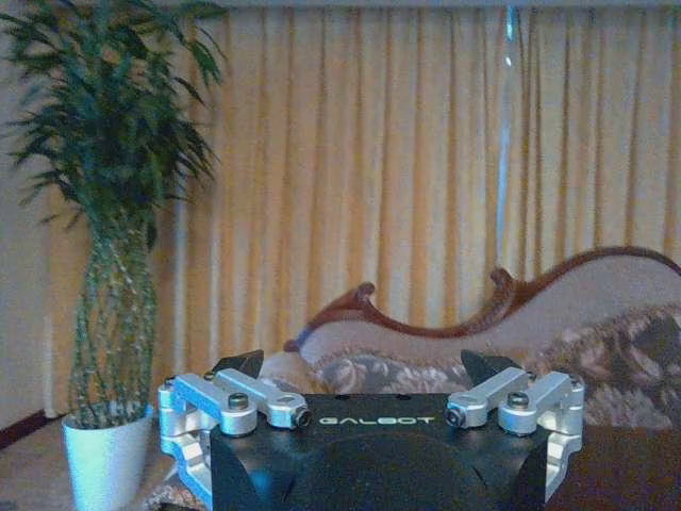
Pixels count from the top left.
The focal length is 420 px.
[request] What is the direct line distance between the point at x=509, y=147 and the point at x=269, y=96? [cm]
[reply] 133.1 cm
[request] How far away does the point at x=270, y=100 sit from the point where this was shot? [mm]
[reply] 2301 mm from the camera.
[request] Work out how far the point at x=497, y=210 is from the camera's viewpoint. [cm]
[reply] It's roughly 224.4 cm from the lens.
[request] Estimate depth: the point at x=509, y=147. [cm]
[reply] 224.1 cm or so.
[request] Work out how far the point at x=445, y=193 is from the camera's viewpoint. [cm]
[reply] 226.8 cm or so.
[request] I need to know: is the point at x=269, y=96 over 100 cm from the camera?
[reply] yes
